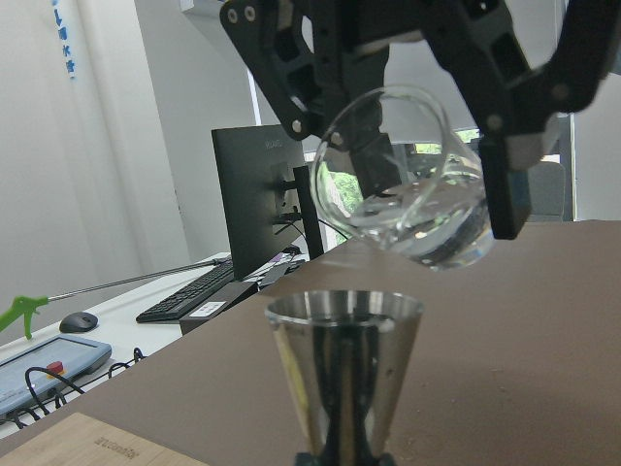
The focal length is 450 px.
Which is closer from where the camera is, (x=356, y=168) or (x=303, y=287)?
(x=356, y=168)

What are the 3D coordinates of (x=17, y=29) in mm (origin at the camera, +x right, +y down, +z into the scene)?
(-1579, -1109, 2412)

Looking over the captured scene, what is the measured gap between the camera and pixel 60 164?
259.6 centimetres

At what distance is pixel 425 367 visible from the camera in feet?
1.877

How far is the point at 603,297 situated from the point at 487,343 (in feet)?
0.746

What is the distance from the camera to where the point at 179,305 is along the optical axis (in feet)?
3.885

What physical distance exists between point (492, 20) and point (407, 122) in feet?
0.129

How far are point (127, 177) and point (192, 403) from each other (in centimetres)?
219.6

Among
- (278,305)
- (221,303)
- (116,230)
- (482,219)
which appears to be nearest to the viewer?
(278,305)

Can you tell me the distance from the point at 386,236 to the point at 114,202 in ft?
8.665

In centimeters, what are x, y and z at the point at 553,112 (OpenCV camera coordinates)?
(6.9, -3.5, 12.8)

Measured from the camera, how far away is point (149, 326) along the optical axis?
1132 millimetres

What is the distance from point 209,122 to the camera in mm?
2623

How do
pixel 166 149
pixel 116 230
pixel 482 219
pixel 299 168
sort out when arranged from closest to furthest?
pixel 482 219 → pixel 299 168 → pixel 166 149 → pixel 116 230

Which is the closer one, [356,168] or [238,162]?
[356,168]

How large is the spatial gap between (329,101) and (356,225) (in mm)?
48

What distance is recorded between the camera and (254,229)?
1024mm

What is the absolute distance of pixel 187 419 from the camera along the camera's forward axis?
0.540 m

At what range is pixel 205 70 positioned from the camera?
2604 millimetres

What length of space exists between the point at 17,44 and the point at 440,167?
9.719 feet

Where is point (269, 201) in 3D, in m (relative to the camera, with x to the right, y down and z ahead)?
(-0.103, -0.084, 1.108)

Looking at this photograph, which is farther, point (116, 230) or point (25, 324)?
point (116, 230)

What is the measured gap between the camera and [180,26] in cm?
245.9
